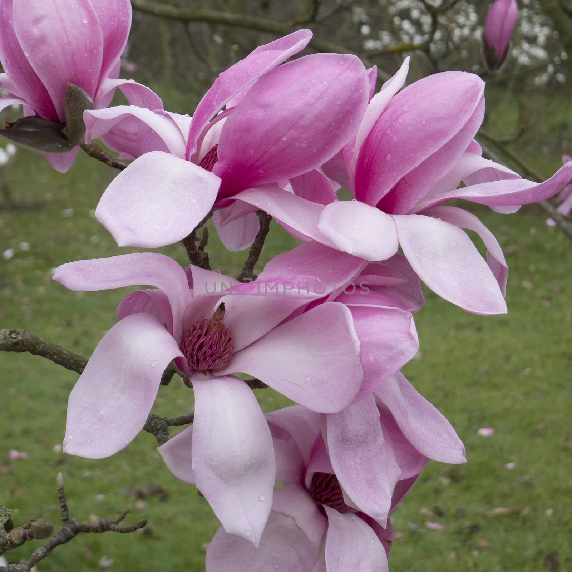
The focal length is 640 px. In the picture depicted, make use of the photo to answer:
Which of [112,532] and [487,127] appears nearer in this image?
[112,532]

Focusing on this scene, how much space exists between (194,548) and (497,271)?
8.12 feet

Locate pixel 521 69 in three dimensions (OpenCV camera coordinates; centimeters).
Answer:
(146, -134, 395)

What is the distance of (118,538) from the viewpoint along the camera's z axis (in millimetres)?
2762

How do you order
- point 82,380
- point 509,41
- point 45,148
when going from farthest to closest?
point 509,41 → point 45,148 → point 82,380

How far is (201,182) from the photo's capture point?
1.30 feet

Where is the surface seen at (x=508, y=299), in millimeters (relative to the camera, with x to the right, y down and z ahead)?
(1747, 105, 5008)

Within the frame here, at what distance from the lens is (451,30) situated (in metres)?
2.64

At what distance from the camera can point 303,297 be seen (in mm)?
391

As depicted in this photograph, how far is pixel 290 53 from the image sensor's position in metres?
0.42

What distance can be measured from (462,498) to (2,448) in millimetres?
2325

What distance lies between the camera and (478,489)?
3.02 meters

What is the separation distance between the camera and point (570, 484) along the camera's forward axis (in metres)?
3.00

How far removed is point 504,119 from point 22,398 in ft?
21.7

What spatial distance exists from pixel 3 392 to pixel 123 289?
141cm

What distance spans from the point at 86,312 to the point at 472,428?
3002 millimetres

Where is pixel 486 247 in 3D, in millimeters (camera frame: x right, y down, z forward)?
(144, -28, 459)

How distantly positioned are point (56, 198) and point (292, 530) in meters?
7.98

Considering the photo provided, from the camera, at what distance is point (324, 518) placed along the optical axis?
1.67 feet

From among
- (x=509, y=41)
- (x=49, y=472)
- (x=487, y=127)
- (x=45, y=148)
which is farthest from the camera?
(x=487, y=127)

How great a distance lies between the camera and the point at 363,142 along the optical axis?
47 cm

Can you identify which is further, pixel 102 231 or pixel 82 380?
pixel 102 231

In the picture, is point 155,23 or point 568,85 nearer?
point 568,85
